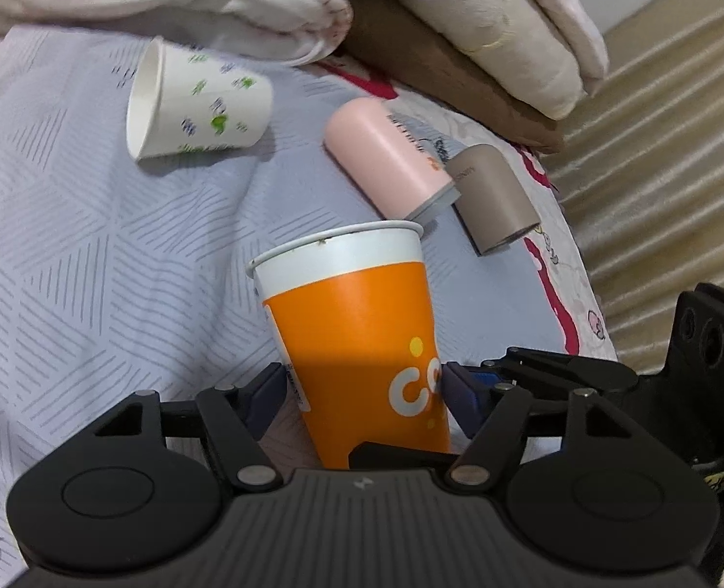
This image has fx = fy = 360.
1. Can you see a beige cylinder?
Yes
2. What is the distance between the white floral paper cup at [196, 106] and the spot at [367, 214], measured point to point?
163 mm
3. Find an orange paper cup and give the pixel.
[357, 335]
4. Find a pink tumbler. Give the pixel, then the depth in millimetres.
[386, 160], 262 mm
